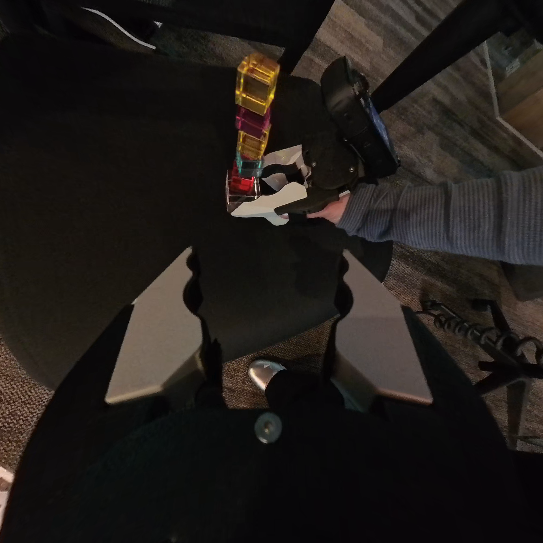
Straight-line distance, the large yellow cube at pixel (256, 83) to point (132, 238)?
About 18.8 centimetres, straight-line.

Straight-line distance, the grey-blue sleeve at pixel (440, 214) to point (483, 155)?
About 218.9 centimetres, straight-line.

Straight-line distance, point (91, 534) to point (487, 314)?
About 166.7 centimetres, straight-line.

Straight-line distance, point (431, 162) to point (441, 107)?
About 62.4 centimetres, straight-line.

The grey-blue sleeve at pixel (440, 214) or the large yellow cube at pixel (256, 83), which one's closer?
It looks like the large yellow cube is nearer.

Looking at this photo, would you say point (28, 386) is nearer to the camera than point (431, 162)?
yes

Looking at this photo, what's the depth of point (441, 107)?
165.0 centimetres or so.

